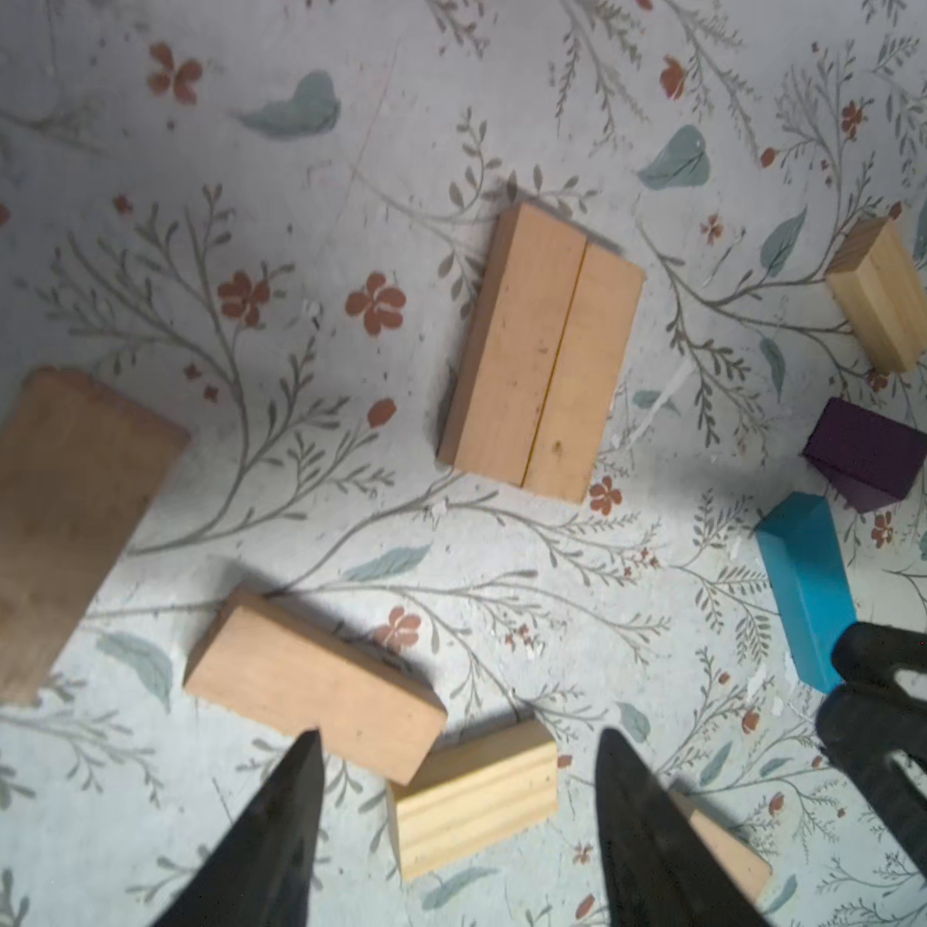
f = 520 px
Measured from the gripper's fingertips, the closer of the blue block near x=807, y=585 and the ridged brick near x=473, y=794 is the ridged brick.
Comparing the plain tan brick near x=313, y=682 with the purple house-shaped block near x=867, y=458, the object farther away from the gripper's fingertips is the purple house-shaped block.
